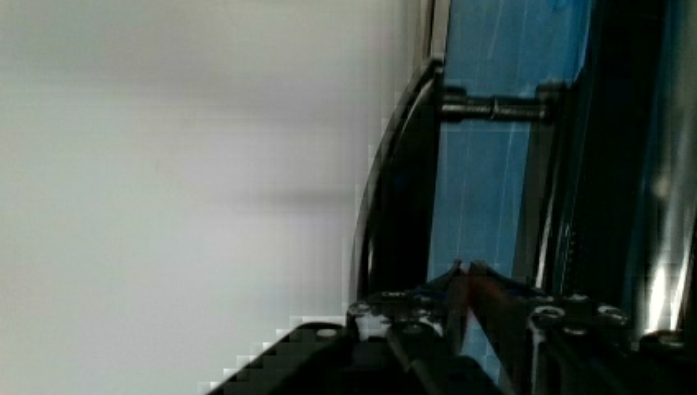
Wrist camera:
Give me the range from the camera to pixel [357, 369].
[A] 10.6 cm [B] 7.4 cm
A
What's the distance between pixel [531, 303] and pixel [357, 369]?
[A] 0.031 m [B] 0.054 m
B
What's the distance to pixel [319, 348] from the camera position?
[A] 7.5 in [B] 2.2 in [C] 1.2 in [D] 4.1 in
D
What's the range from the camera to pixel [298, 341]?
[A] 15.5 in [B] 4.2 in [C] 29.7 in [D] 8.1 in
B
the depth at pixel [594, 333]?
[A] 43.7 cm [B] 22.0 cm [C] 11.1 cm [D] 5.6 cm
C
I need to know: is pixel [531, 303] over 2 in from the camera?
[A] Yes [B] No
A
